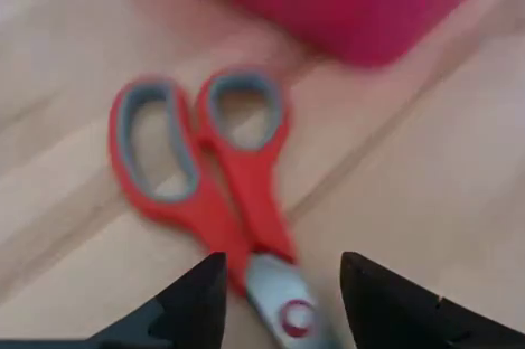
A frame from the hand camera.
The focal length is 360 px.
> Find the gripper displacement, left-right and up-down in the camera view, that aligns it with the scissors near (212, 191).
A) left 2 centimetres, up 1 centimetre B) right 2 centimetres, up 1 centimetre
A
